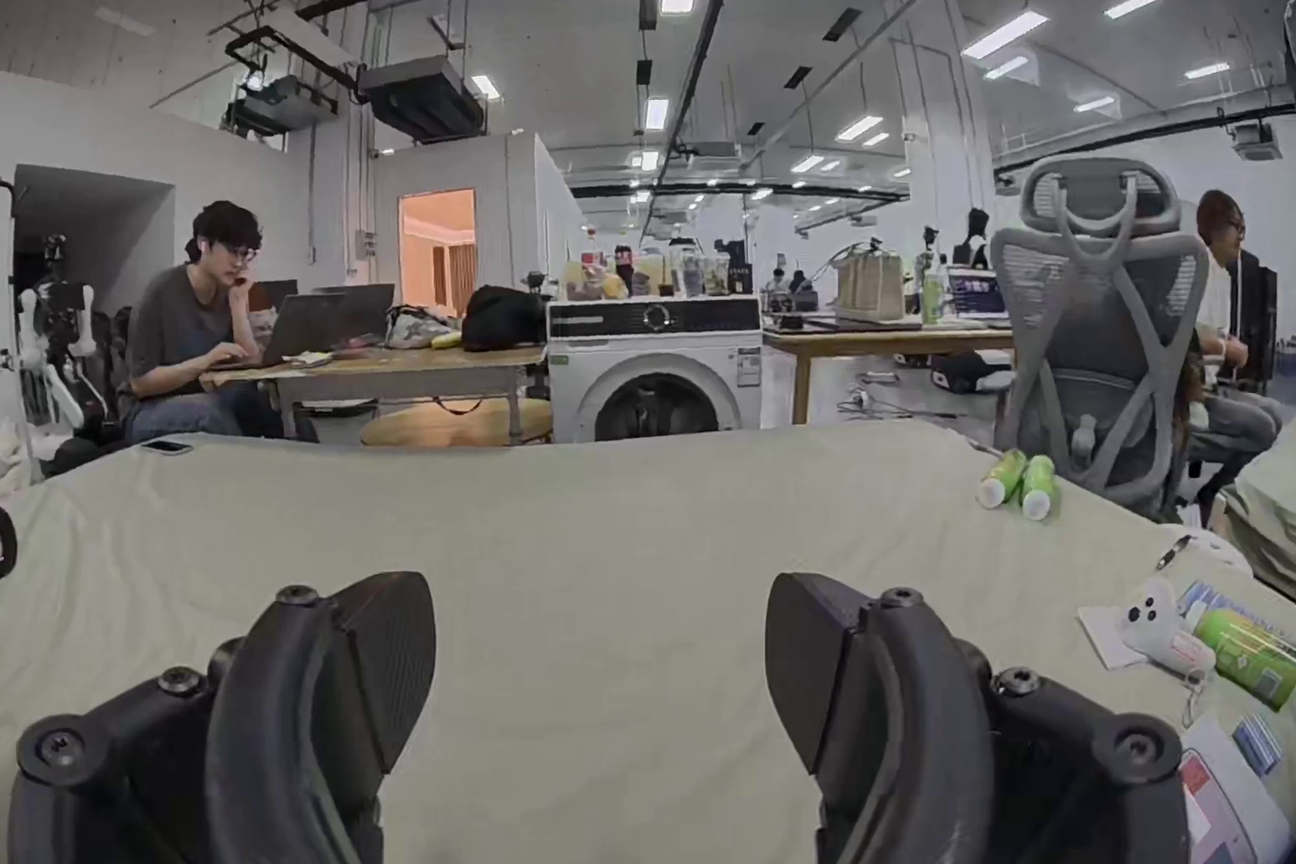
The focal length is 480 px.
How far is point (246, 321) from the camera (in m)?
1.280
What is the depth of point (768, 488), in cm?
69.1
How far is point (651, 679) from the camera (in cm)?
32.7
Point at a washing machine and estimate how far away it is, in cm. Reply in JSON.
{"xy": [635, 368], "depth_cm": 127.9}
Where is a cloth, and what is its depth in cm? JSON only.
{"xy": [601, 752], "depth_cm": 25.5}
